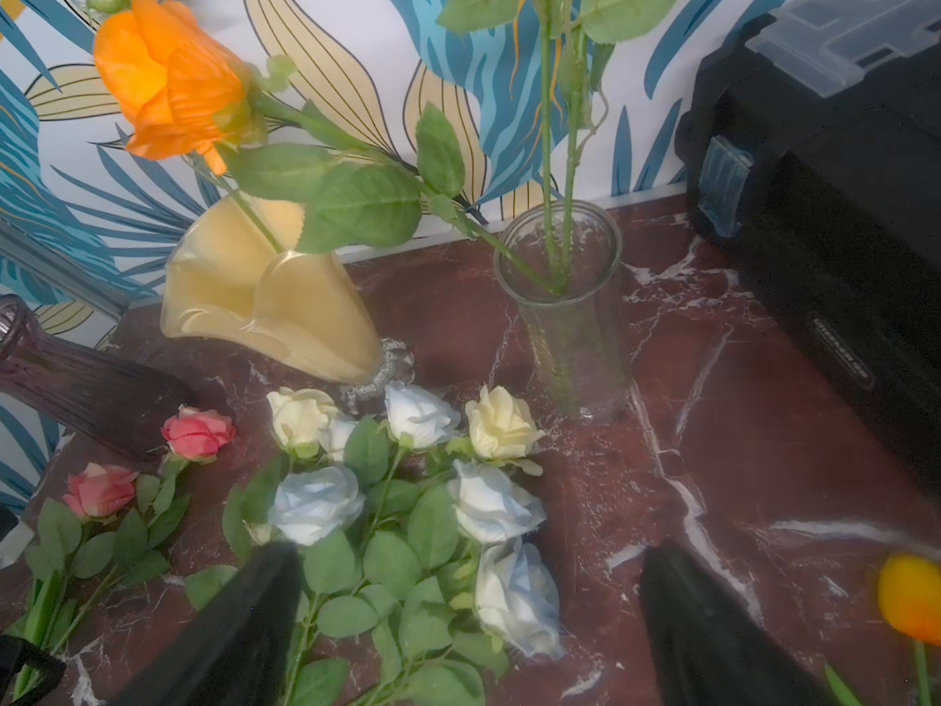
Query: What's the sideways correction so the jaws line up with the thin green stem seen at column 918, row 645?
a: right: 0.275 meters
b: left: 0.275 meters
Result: a: right: 0.275 meters
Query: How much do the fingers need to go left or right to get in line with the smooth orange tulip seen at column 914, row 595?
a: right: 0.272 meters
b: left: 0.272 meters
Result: a: right: 0.272 meters
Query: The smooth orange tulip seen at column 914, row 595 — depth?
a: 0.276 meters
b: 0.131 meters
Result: a: 0.276 meters
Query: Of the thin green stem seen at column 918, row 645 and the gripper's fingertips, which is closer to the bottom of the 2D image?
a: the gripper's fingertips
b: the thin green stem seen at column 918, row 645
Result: b: the thin green stem seen at column 918, row 645
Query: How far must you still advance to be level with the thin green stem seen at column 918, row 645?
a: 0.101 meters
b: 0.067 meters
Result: a: 0.101 meters
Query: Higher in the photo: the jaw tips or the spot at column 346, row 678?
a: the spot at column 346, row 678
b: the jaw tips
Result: b: the jaw tips
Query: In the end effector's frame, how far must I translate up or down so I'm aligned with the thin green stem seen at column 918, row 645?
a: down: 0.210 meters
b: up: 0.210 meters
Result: a: down: 0.210 meters
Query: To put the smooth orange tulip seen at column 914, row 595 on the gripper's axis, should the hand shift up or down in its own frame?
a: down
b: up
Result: a: down
